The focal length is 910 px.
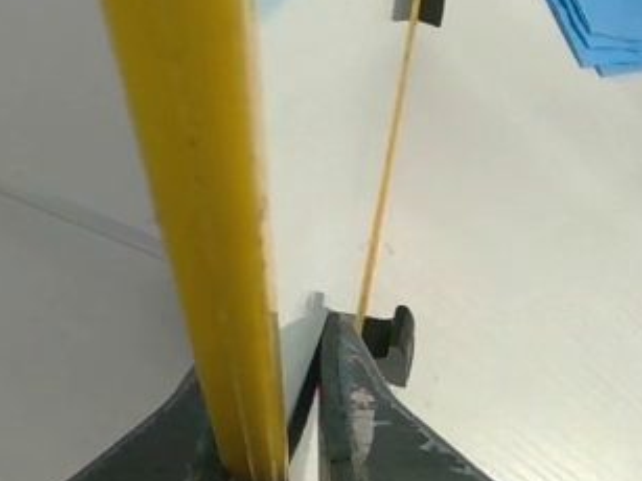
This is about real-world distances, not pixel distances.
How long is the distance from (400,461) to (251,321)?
23mm

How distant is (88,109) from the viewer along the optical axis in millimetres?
264

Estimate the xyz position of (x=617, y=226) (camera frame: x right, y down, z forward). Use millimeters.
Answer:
(133, -6, 411)

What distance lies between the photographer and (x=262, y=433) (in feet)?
0.305

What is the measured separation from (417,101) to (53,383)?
7.51 inches

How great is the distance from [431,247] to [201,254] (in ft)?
0.873

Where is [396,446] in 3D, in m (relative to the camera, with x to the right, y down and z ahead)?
(0.008, 0.021, 0.092)

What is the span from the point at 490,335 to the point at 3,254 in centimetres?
17.9

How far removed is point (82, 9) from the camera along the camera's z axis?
0.276 m

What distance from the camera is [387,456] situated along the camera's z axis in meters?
0.090

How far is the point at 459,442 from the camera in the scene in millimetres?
303

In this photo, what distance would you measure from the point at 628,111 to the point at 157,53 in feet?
1.441

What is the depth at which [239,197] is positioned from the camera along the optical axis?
6.6 cm

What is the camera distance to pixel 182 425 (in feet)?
0.323

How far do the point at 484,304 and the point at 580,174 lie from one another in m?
0.106

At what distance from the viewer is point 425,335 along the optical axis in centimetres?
31.3

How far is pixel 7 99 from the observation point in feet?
0.819

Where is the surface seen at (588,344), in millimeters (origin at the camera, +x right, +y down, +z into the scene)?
(107, 41, 366)
